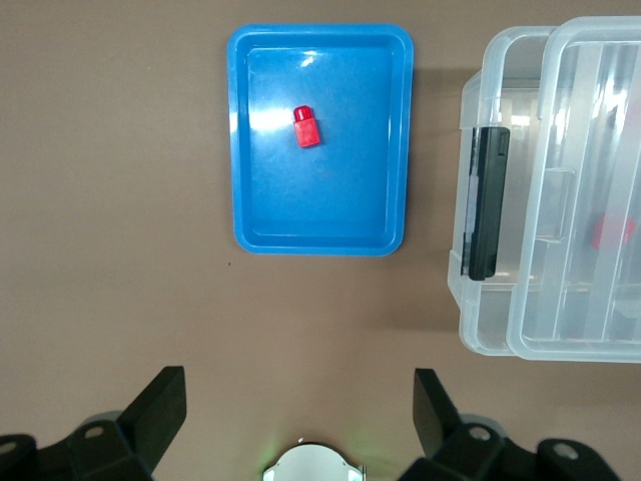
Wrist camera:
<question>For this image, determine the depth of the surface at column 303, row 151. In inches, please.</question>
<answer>23.7</answer>
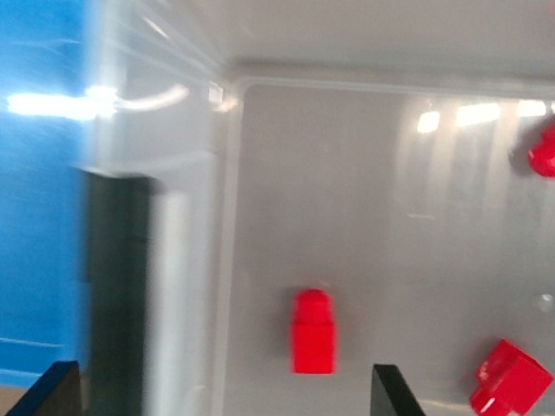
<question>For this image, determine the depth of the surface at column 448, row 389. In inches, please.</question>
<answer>15.7</answer>
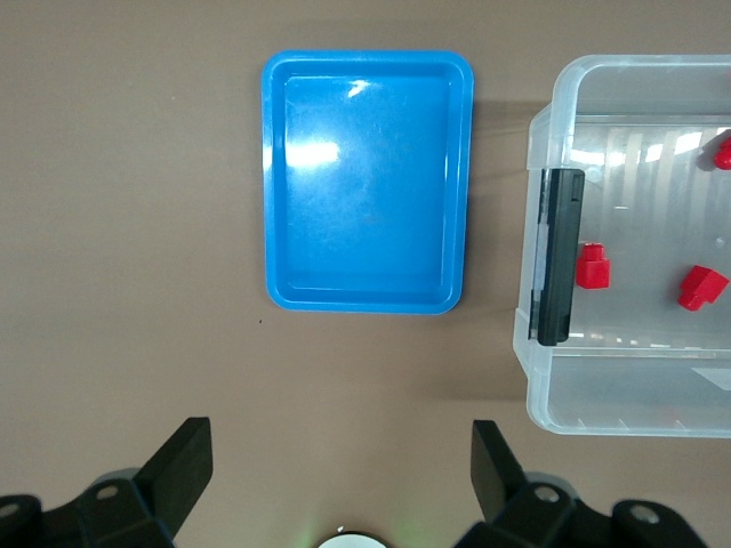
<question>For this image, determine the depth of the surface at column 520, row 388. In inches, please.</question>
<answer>25.4</answer>
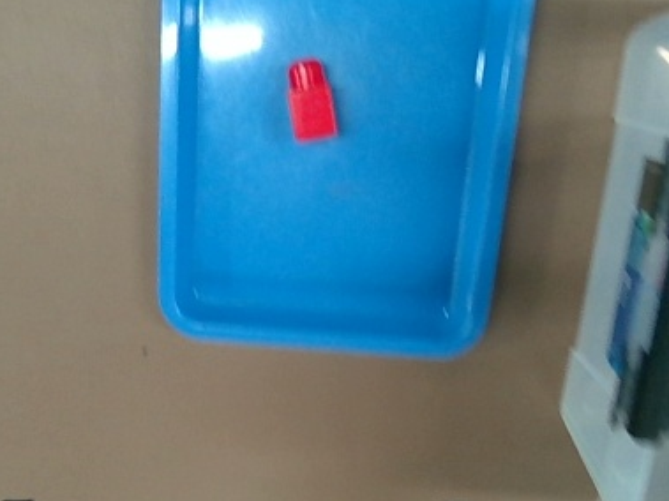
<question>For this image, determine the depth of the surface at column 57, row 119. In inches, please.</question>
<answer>21.0</answer>
